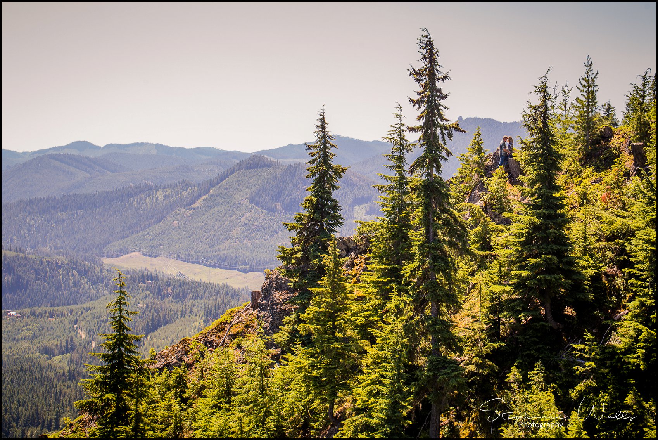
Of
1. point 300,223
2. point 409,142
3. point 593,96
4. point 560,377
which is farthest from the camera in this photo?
point 593,96

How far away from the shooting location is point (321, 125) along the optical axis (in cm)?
3425

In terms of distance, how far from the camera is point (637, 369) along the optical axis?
53.6 ft

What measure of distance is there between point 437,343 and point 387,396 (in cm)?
399

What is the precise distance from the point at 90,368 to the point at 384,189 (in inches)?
867

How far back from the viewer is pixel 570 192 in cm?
3306

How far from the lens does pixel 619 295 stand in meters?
20.1

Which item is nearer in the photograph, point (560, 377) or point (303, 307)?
point (560, 377)

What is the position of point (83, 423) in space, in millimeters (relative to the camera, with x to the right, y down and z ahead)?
(-25047, 20714, 36812)

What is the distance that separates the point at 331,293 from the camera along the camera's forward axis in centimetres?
2405

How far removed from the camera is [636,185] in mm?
18391

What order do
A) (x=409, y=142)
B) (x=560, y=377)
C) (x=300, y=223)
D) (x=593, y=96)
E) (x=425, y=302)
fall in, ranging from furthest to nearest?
(x=593, y=96) → (x=300, y=223) → (x=409, y=142) → (x=425, y=302) → (x=560, y=377)

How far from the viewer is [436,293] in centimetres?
1997

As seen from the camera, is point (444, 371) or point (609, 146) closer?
point (444, 371)

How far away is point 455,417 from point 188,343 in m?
34.9

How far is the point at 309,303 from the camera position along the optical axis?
31766 mm

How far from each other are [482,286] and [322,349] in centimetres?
1068

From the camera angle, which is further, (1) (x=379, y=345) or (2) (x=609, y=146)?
(2) (x=609, y=146)

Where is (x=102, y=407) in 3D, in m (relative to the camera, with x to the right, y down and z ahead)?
(-13.11, 10.83, 20.89)

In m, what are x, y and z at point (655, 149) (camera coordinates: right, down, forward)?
(21.67, -4.68, 23.97)

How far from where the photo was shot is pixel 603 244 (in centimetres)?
2156

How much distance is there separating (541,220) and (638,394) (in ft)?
29.2

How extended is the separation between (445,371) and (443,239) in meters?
7.08
